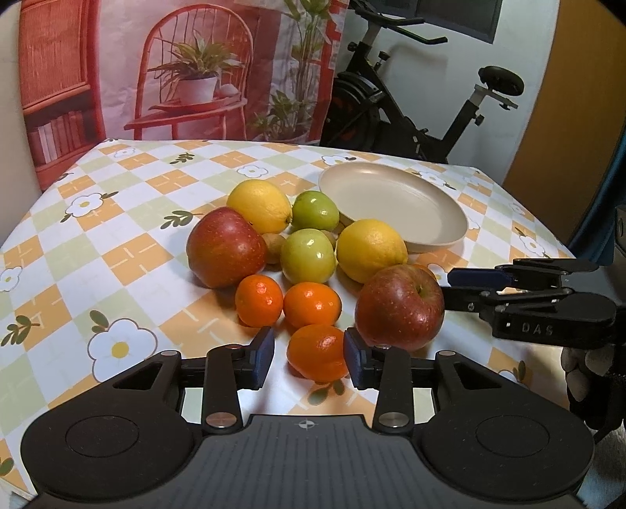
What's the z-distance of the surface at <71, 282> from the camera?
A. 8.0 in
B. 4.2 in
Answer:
A. 8.0 in
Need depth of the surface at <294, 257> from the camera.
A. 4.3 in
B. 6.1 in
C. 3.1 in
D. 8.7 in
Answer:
D. 8.7 in
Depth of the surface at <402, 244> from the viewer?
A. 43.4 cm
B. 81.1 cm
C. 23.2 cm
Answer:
C. 23.2 cm
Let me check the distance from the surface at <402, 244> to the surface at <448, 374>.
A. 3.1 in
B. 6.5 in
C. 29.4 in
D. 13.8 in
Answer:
B. 6.5 in
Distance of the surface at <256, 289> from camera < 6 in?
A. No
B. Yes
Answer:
A. No
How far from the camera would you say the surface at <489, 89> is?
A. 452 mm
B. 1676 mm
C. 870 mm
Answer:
C. 870 mm
